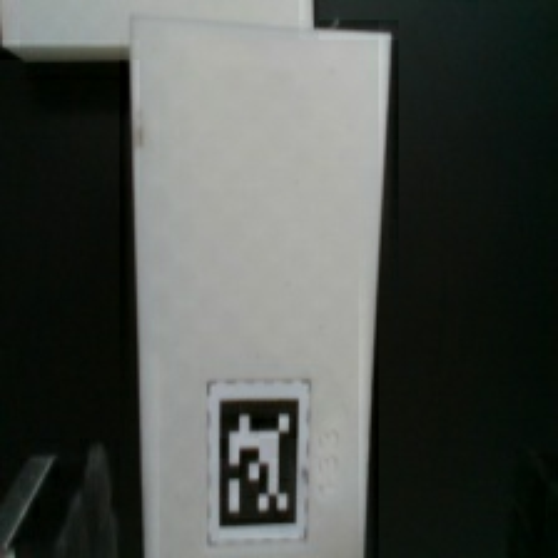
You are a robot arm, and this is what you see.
> Tell me the distance between the camera and the slab located at column 262, row 250.
(A) 4.7 centimeters
(B) 9.0 centimeters
(B) 9.0 centimeters
> Give me the direct distance from the point at column 409, row 250 to the slab located at column 262, row 250.
(A) 10.4 centimeters
(B) 22.6 centimeters
(B) 22.6 centimeters
> Determine whether the point at column 217, row 307 is located at a distance greater than 4 centimeters from the camera.
(A) No
(B) Yes
(B) Yes
> Is the point at column 295, row 504 less than 8 centimeters away from where the picture was taken?
(A) Yes
(B) No
(B) No
> whether the point at column 409, row 250 is farther from the viewer than the point at column 349, row 265
(A) No
(B) Yes
(B) Yes
> Next: the point at column 292, row 472 or the point at column 68, row 31, which is closer to the camera?
(A) the point at column 292, row 472
(B) the point at column 68, row 31
(A) the point at column 292, row 472
> Is the point at column 491, row 397 less than 40 centimeters from the camera?
(A) No
(B) Yes
(B) Yes
